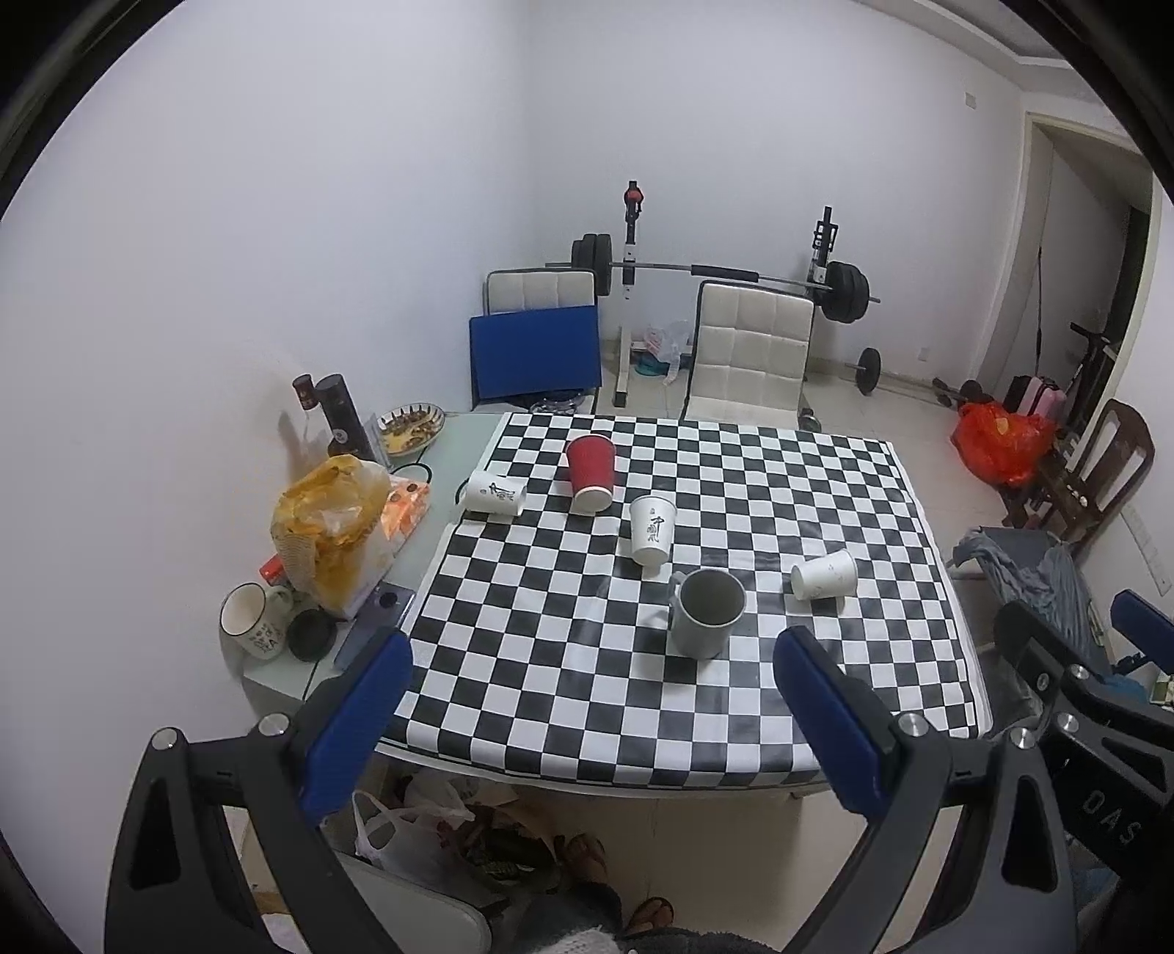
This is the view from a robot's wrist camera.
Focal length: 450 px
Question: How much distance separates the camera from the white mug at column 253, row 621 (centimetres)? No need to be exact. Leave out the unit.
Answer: 54

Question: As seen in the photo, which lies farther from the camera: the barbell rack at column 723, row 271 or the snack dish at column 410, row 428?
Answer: barbell rack

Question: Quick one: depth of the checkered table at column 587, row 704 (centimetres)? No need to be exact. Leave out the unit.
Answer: 54

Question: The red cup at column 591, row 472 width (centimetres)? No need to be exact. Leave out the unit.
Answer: 8

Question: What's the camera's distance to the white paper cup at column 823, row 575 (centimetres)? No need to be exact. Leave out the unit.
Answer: 60

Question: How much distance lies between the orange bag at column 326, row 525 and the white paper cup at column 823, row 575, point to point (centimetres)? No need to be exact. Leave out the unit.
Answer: 67

